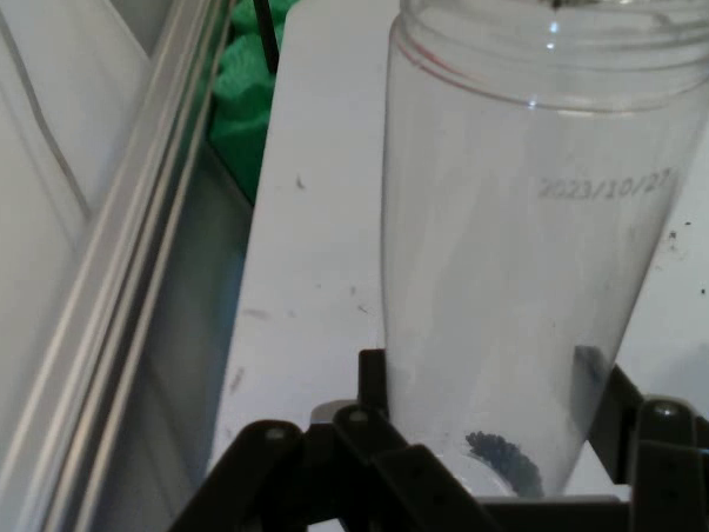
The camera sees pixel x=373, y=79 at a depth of 65.0 cm.
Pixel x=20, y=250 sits 62.9 cm from the camera.
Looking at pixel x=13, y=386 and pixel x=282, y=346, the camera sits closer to pixel x=282, y=346.
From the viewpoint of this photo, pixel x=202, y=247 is 92.5 cm away.
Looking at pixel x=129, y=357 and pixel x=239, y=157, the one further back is pixel x=239, y=157.
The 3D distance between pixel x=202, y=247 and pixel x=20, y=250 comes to 31.1 cm.
